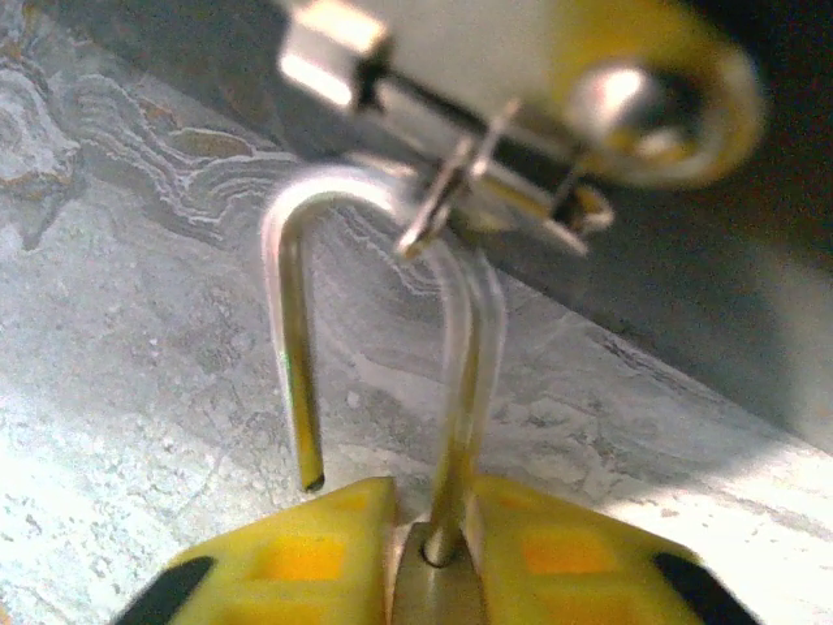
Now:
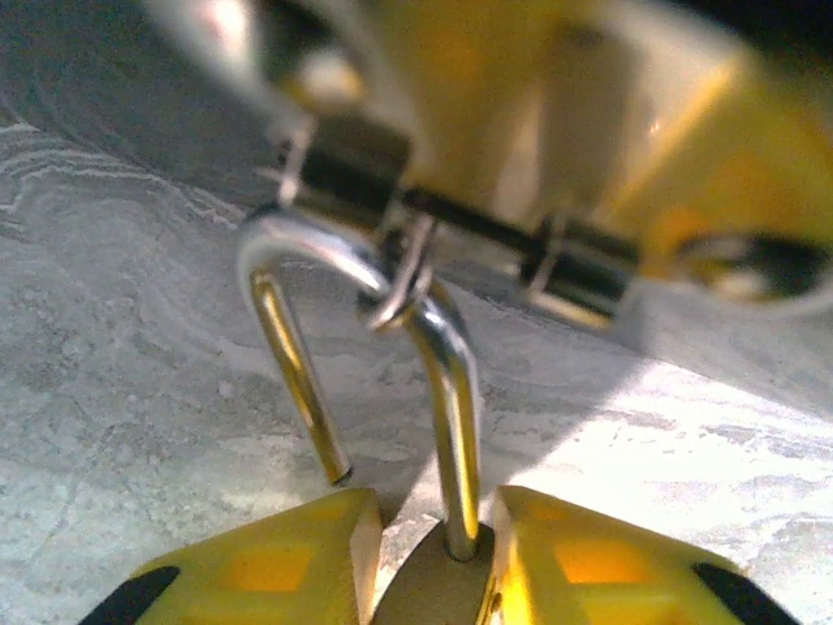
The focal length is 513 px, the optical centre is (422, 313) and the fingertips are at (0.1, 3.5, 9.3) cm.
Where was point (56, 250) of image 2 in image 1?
[241, 258]
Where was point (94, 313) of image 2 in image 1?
[259, 313]
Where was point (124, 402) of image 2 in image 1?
[269, 394]
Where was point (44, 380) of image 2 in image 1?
[214, 364]
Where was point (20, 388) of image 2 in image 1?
[196, 367]
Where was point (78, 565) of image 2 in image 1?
[210, 528]
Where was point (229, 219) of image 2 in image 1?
[380, 247]
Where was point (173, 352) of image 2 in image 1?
[316, 357]
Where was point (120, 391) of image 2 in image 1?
[267, 384]
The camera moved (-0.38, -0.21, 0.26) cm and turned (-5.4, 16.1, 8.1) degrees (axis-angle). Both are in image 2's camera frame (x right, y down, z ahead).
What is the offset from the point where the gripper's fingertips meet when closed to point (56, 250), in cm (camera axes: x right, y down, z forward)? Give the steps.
Same point in image 1: (241, 258)
Lens distortion: small, but the point shifts too little to triangulate reliably
Depth by eye ~ 8.1 cm
Right of the camera = (x - centre x) * depth / focal length = (56 - 422) * 8.1 / 513 = -5.8 cm
Down from the camera = (y - centre y) * depth / focal length = (250 - 313) * 8.1 / 513 = -1.0 cm
From the fingertips = (right, down, depth) - fingertips = (-5.8, -1.0, 8.1) - (0.1, 3.5, 9.3) = (-5.9, -4.5, -1.2) cm
Between the fingers? no
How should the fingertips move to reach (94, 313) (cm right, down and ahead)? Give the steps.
Same point in image 1: (259, 313)
Lens distortion: small, but the point shifts too little to triangulate reliably
Depth by eye ~ 8.2 cm
Right of the camera = (x - centre x) * depth / focal length = (94 - 422) * 8.2 / 513 = -5.2 cm
Down from the camera = (y - centre y) * depth / focal length = (313 - 313) * 8.2 / 513 = 0.0 cm
From the fingertips = (right, down, depth) - fingertips = (-5.2, 0.0, 8.2) - (0.1, 3.5, 9.3) = (-5.3, -3.5, -1.1) cm
Between the fingers? no
